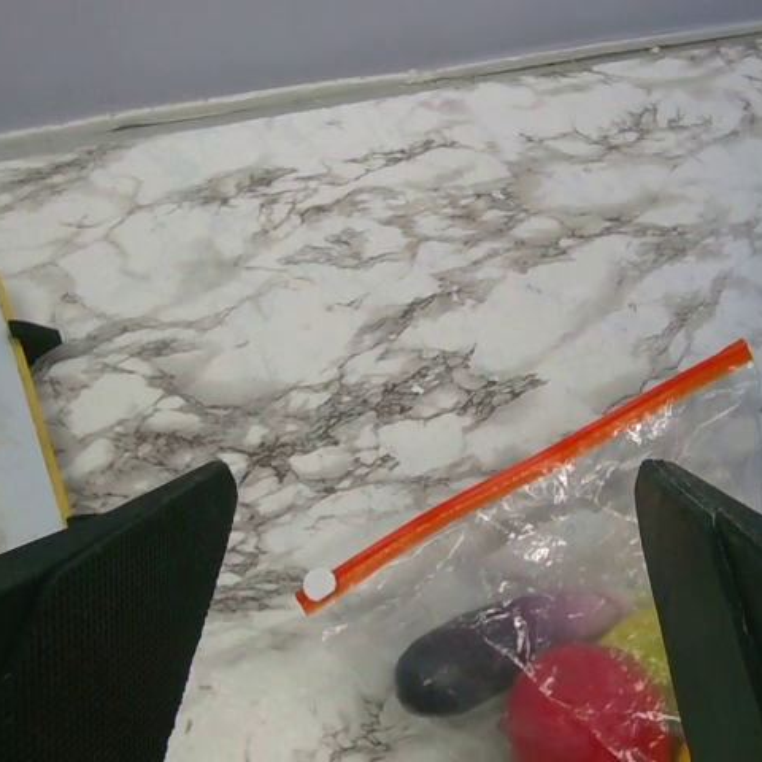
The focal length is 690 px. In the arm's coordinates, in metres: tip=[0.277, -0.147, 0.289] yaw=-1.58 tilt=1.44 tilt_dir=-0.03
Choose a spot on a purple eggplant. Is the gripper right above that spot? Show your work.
Purple eggplant: at (464, 659)
Where the gripper would land: (401, 666)
Offset right in the image ≈ 0.030 m
Offset up in the image ≈ 0.002 m
Image right, in the arm's axes = (cos(yaw), sin(yaw)) = (cos(-1.58), sin(-1.58)) = (-0.009, -1.000)
Image up, in the arm's axes = (-sin(yaw), cos(yaw)) = (1.000, -0.009)
Move = offset right × image right + offset up × image up = 0.030 × (-0.009, -1.000) + 0.002 × (1.000, -0.009) = (0.002, -0.030) m
Goal = tip + move = (0.277, -0.147) + (0.002, -0.030) = (0.279, -0.177) m
Length of the move = √(0.002² + (-0.030)²) = 0.030 m
Lined up (within 0.02 m)? 0.030 ≥ 0.02, so no
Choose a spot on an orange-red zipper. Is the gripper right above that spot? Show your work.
Orange-red zipper: at (702, 373)
Where the gripper would land: (401, 666)
Offset right in the image ≈ 0.150 m
Offset up in the image ≈ 0.134 m
Image right, in the arm's axes = (cos(yaw), sin(yaw)) = (cos(-1.58), sin(-1.58)) = (-0.009, -1.000)
Image up, in the arm's axes = (-sin(yaw), cos(yaw)) = (1.000, -0.009)
Move = offset right × image right + offset up × image up = 0.150 × (-0.009, -1.000) + 0.134 × (1.000, -0.009) = (0.133, -0.151) m
Goal = tip + move = (0.277, -0.147) + (0.133, -0.151) = (0.410, -0.298) m
Length of the move = √(0.133² + (-0.151)²) = 0.201 m
Lined up (within 0.02 m)? 0.201 ≥ 0.02, so no
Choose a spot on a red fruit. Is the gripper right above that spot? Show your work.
Red fruit: at (586, 699)
Where the gripper would land: (401, 666)
Offset right in the image ≈ 0.082 m
Offset up in the image ≈ -0.018 m
Image right, in the arm's axes = (cos(yaw), sin(yaw)) = (cos(-1.58), sin(-1.58)) = (-0.009, -1.000)
Image up, in the arm's axes = (-sin(yaw), cos(yaw)) = (1.000, -0.009)
Move = offset right × image right + offset up × image up = 0.082 × (-0.009, -1.000) + (-0.018) × (1.000, -0.009) = (-0.019, -0.082) m
Goal = tip + move = (0.277, -0.147) + (-0.019, -0.082) = (0.258, -0.229) m
Length of the move = √((-0.019)² + (-0.082)²) = 0.084 m
Lined up (within 0.02 m)? 0.084 ≥ 0.02, so no
